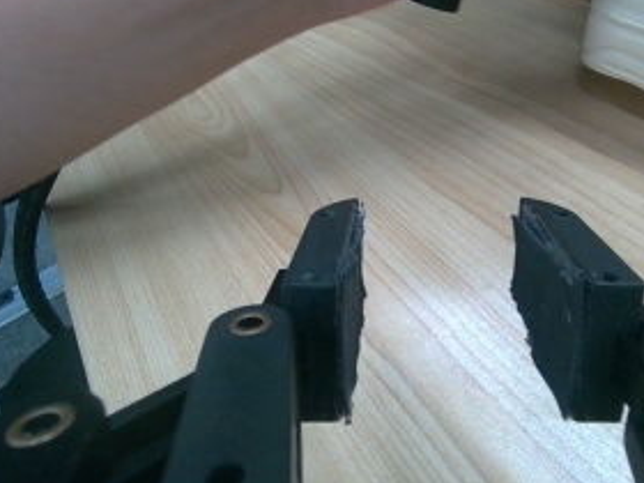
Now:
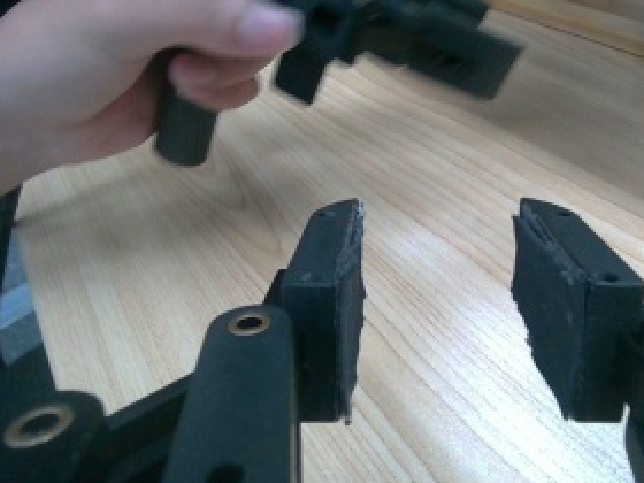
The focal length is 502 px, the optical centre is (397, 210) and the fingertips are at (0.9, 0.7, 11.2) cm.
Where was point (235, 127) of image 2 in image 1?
[262, 101]
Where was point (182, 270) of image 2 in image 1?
[211, 250]
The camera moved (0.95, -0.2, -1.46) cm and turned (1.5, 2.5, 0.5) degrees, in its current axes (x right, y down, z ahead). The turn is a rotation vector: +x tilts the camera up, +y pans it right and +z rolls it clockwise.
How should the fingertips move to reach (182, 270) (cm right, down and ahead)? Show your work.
Match in image 1: (211, 250)
Lens distortion: small
With the camera's turn undone = (211, 250) rotated by (-1.5, -2.5, -0.5) degrees = (186, 266)
Parallax in x = 186 - 182 = 4 px, too small to triangulate
Depth ≈ 22.9 cm
Right of the camera = (x - centre x) × depth / focal length = (182 - 397) × 22.9 / 502 = -9.8 cm
Down from the camera = (y - centre y) × depth / focal length = (270 - 210) × 22.9 / 502 = 2.7 cm
Offset = (right, down, depth) - fingertips = (-9.8, 2.7, 22.9) - (0.9, 0.7, 11.2) = (-10.7, 2.0, 11.7) cm
Is that point where the fingertips would close? no
